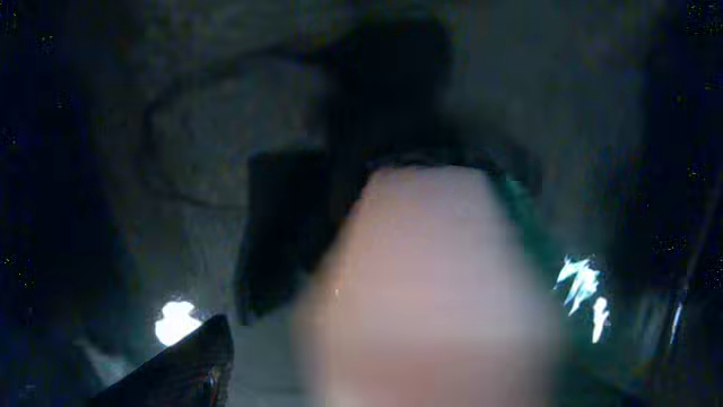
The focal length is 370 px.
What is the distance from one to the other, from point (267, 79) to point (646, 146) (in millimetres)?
96

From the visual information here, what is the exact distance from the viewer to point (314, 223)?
102mm

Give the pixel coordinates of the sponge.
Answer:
(429, 294)

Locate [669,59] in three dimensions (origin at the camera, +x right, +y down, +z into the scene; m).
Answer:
(0.071, -0.034, 0.084)

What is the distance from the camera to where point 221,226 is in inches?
4.06

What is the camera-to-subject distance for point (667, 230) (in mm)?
99

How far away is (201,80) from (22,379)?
0.125 meters

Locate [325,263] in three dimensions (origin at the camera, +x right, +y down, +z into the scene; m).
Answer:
(-0.011, 0.017, 0.106)

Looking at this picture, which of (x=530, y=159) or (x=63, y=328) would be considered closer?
(x=530, y=159)

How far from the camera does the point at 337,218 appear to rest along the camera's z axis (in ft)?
0.332

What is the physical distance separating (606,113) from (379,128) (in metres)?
0.056

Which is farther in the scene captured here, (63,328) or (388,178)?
(63,328)

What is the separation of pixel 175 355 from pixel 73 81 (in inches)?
2.85

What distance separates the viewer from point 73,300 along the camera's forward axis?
11.4 cm

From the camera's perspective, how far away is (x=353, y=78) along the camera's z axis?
88mm

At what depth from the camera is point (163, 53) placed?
3.45 inches

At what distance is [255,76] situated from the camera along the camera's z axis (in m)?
0.089
